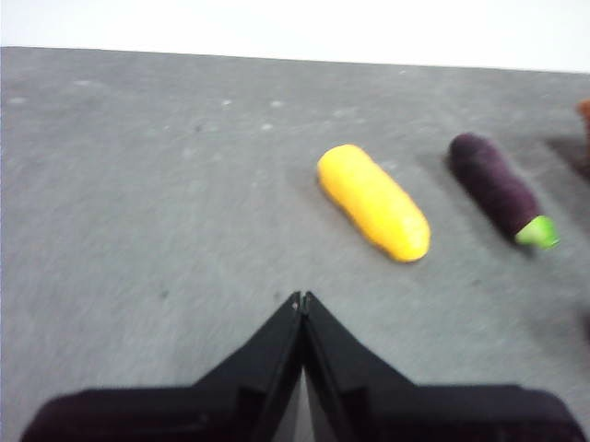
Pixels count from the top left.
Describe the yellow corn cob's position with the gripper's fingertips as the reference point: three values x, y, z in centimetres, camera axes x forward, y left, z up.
20.3, -4.7, 5.5
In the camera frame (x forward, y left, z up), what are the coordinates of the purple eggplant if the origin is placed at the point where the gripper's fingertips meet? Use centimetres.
25.3, -16.4, 7.6
